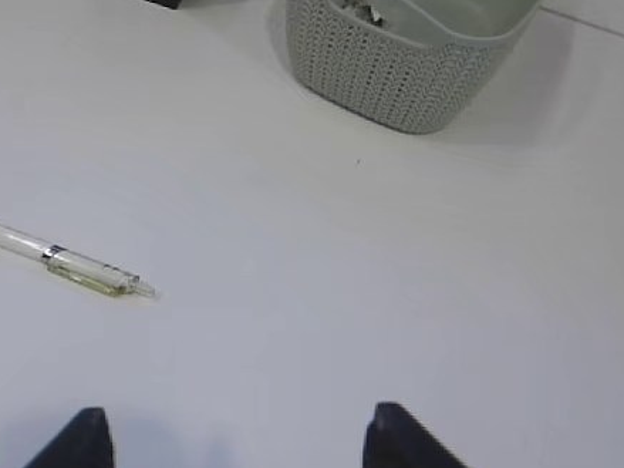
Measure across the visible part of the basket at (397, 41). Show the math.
True span ≈ 14.2 cm
Edge pixels: (289, 49), (510, 49)
Apparent span = 510 − 289 = 221 px
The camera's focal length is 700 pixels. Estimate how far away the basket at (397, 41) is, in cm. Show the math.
Depth = focal length × true span / apparent span = 700 × 14.2 / 221 = 45.0 cm
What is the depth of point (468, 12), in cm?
56.5
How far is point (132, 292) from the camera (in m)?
0.39
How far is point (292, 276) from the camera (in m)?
0.41
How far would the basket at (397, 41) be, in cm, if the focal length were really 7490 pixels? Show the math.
Depth = focal length × true span / apparent span = 7490 × 14.2 / 221 = 481.3 cm
